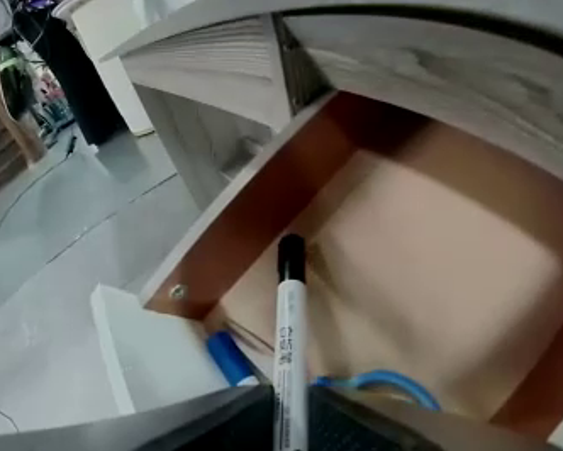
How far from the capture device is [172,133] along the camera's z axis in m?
0.642

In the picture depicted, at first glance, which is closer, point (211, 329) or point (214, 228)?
point (214, 228)

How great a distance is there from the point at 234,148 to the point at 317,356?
725 millimetres

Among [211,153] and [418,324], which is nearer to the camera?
[418,324]

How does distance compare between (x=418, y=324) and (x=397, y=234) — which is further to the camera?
(x=397, y=234)

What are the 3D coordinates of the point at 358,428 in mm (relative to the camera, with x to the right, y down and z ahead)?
(23, 60, 60)

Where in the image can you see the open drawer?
(477,255)

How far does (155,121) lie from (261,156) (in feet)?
1.971

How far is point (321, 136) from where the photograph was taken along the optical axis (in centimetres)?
14.3

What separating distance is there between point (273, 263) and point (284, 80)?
105 mm

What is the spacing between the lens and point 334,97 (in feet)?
0.436

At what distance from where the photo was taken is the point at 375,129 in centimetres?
16.0

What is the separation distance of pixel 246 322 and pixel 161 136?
63.2cm

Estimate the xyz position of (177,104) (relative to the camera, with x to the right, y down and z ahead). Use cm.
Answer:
(-25.9, -30.7, 60.3)

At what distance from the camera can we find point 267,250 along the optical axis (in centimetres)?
16.6

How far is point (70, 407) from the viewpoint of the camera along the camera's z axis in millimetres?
498

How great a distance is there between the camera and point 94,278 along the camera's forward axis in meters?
0.756

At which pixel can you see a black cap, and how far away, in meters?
(290, 258), 0.135 meters

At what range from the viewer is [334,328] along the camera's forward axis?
0.420 feet

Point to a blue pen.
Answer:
(229, 353)
